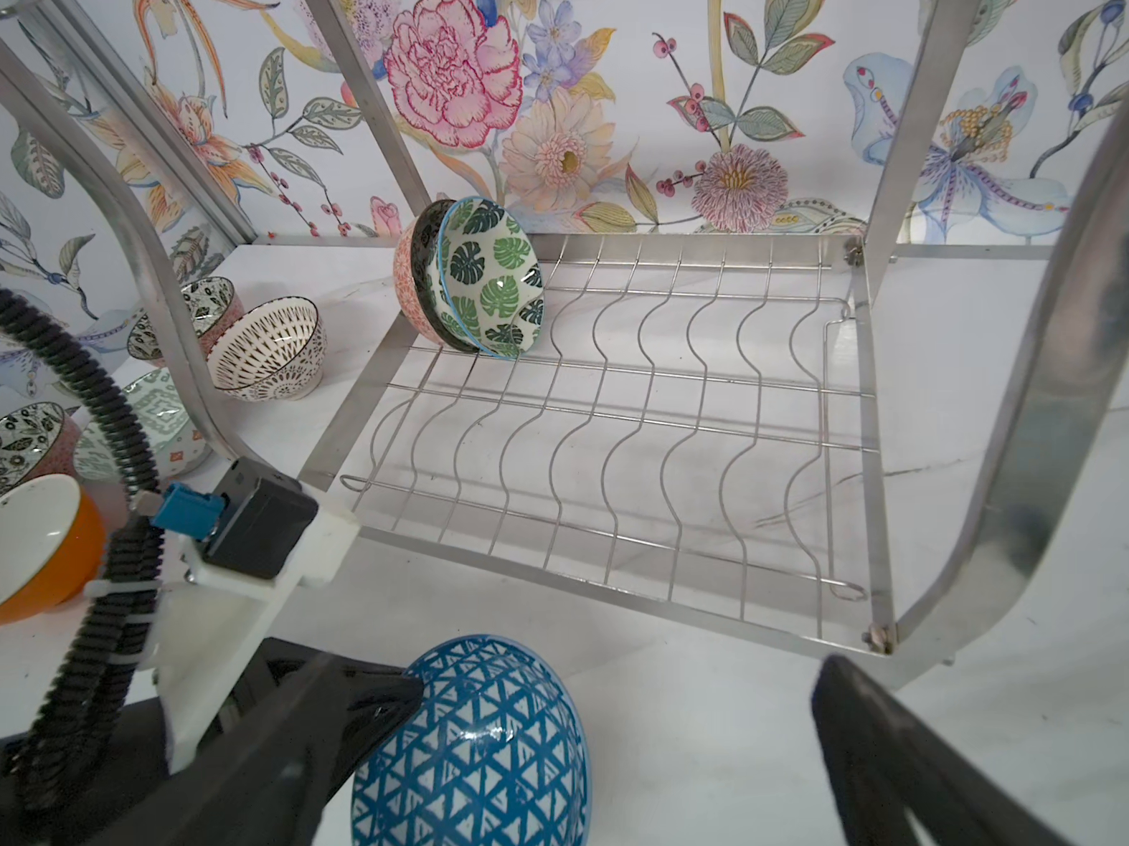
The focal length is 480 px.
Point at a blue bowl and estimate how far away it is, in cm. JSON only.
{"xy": [475, 781], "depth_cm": 20.8}
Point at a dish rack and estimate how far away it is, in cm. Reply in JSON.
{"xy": [647, 467], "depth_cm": 35.7}
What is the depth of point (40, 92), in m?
0.20
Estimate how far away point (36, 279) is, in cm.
55.9
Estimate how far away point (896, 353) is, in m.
0.38
